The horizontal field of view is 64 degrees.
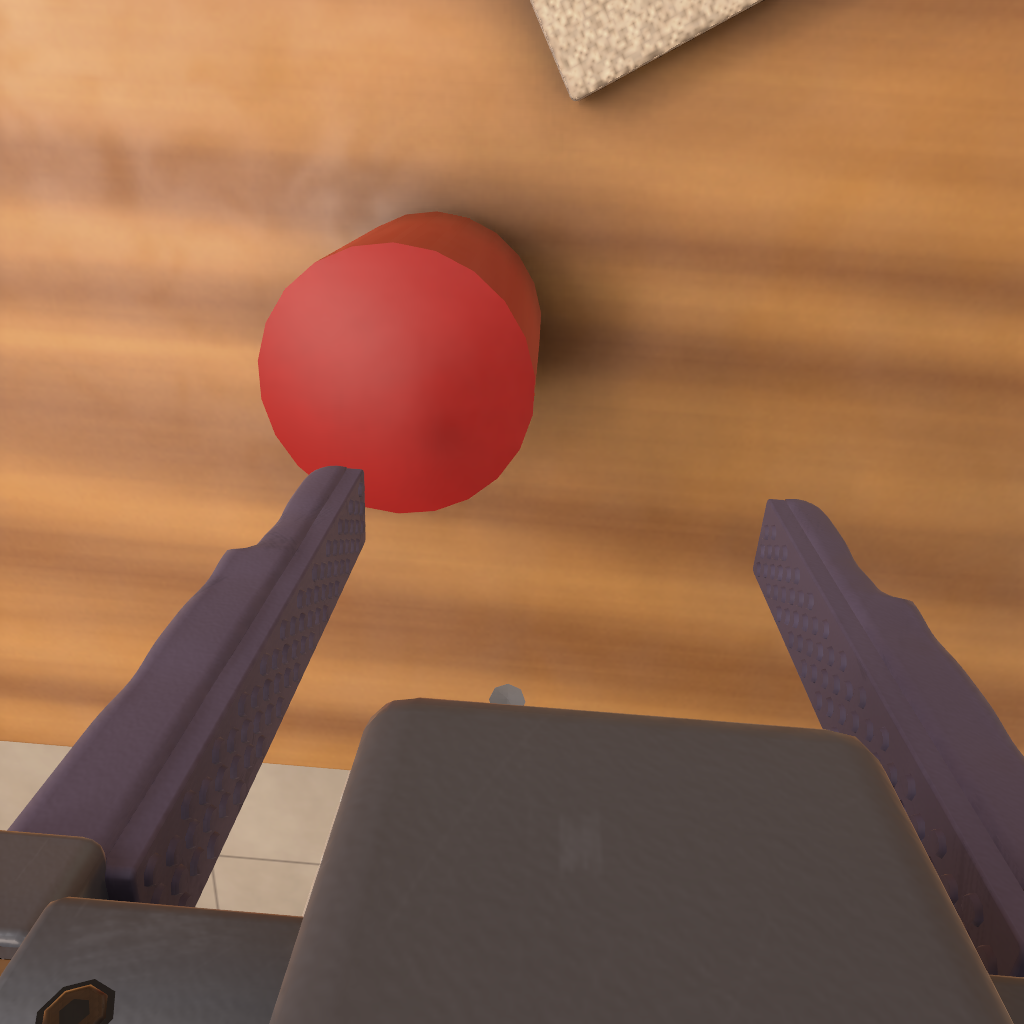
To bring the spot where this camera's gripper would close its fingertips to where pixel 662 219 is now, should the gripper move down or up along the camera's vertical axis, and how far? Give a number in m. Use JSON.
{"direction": "up", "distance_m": 0.095}

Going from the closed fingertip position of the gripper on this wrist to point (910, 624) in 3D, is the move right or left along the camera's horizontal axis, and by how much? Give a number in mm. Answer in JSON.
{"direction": "right", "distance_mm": 49}

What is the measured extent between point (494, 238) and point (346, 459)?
88mm

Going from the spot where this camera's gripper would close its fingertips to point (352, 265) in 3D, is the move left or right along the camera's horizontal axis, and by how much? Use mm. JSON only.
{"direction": "left", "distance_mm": 48}

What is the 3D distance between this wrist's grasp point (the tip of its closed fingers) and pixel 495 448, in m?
0.046

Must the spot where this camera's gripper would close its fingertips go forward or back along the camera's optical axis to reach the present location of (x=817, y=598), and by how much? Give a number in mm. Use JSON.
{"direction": "back", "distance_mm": 37}

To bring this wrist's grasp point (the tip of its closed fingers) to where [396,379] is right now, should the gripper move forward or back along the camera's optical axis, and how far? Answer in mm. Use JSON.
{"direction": "forward", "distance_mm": 30}

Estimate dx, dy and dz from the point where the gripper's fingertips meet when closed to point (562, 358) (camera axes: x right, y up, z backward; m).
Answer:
(0.007, 0.054, -0.112)

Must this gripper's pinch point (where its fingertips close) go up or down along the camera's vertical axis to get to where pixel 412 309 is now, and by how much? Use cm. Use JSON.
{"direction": "up", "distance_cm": 4.9}

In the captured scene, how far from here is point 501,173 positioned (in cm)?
25.6

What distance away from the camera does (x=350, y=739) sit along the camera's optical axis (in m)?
0.358

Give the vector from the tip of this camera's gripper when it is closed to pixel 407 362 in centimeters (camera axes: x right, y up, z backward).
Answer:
(-3.5, 3.8, -2.8)

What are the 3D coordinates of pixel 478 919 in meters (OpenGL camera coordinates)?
(-0.001, -0.018, -0.036)

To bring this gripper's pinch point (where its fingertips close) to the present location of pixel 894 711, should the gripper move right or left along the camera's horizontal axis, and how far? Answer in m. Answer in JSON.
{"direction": "right", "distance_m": 0.038}

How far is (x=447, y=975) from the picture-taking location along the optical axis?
0.034 metres

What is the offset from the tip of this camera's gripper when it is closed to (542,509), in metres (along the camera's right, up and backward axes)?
(0.001, 0.003, -0.137)

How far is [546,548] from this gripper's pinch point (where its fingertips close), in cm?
14.5

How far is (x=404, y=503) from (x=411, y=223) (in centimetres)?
7.9

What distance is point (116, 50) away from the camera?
0.811 feet

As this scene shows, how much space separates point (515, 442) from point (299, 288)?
6.4 centimetres
